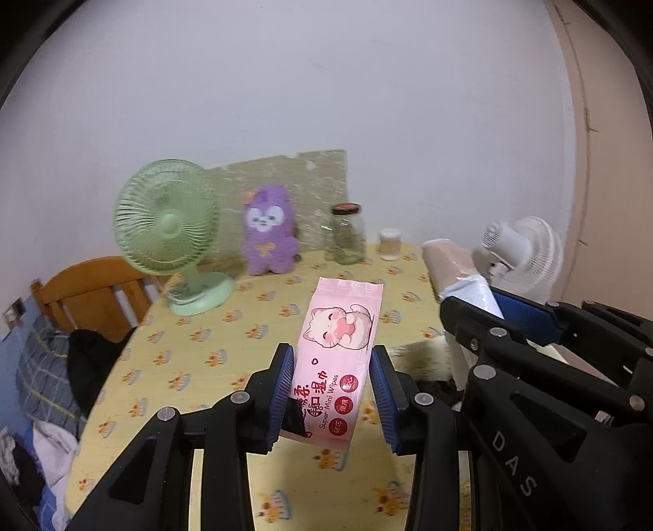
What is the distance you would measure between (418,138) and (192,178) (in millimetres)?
579

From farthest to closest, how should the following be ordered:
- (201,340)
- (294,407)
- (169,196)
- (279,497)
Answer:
(201,340) → (169,196) → (279,497) → (294,407)

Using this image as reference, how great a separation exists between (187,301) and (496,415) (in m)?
0.559

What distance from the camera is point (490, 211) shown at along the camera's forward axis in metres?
0.715

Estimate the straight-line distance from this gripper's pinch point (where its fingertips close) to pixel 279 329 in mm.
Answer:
311

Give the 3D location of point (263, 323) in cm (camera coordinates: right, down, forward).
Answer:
(-11.9, 6.8, 44.3)

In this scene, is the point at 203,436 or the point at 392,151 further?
the point at 392,151

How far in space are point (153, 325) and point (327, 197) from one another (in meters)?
0.538

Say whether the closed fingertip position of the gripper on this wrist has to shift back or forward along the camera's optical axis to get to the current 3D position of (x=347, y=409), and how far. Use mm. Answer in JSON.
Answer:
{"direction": "back", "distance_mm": 26}

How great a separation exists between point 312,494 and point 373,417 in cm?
11.7

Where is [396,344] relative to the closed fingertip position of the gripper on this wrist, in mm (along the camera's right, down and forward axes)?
(103, 56, 238)

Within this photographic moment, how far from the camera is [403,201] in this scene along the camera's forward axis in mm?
673

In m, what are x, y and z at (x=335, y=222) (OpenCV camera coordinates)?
(0.015, -0.148, 0.579)

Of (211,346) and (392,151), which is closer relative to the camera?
(211,346)

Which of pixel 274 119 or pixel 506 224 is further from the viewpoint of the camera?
pixel 506 224

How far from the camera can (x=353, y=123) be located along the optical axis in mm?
553

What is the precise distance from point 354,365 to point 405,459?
7.38 inches

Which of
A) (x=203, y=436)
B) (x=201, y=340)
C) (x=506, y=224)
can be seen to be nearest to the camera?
(x=203, y=436)

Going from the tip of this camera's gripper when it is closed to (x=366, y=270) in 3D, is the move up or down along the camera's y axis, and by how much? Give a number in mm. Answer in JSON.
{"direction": "up", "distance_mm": 70}

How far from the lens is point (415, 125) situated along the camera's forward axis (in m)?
0.565

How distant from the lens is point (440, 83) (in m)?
0.497

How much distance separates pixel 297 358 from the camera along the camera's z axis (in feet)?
0.395

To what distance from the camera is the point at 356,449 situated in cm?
23.2

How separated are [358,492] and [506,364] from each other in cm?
21.4

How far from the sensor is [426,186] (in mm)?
657

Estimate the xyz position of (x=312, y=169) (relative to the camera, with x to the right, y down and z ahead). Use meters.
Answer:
(-0.044, -0.301, 0.603)

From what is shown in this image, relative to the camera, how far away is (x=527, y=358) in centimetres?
6.3
